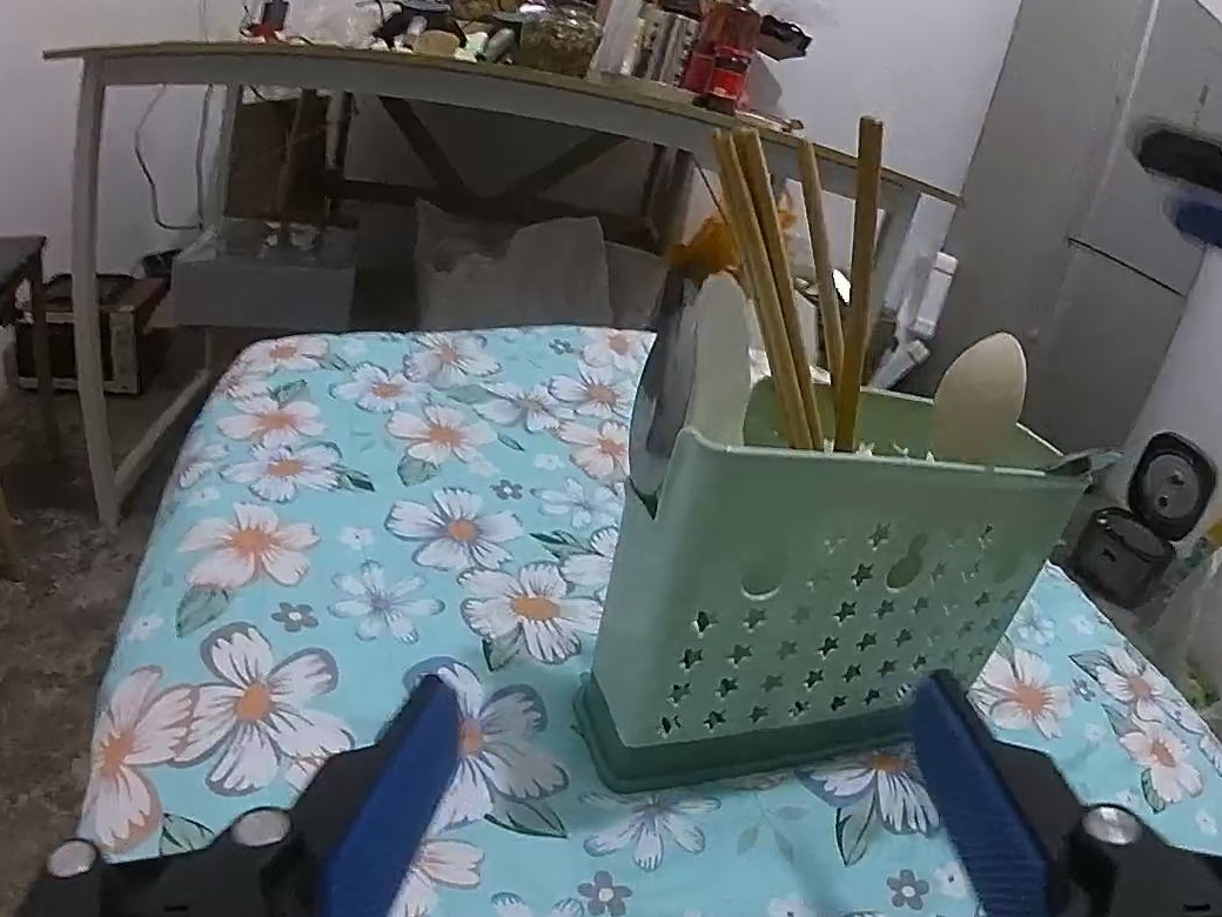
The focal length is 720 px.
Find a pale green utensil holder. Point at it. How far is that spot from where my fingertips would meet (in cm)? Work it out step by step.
Where the fingertips would meet: at (687, 689), depth: about 13.1 cm
Pale green utensil holder: at (826, 600), depth: about 23.8 cm
Ahead = object depth - fingertip depth = 23.8 - 13.1 = 10.7 cm
Right of the fingertips: about 4.7 cm
Down from the fingertips: about -0.1 cm
Distance = sqrt(ahead^2 + right^2 + down^2) = sqrt(10.7^2 + 4.7^2 + (-0.1)^2) = 11.7 cm
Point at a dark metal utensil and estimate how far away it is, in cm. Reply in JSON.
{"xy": [656, 412], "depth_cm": 22.2}
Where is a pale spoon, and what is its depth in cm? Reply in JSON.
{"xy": [979, 388], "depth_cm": 24.0}
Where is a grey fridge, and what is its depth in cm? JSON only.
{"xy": [1096, 165], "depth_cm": 158.9}
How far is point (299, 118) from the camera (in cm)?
123.0
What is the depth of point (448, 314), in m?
1.130
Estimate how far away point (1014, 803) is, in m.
0.081
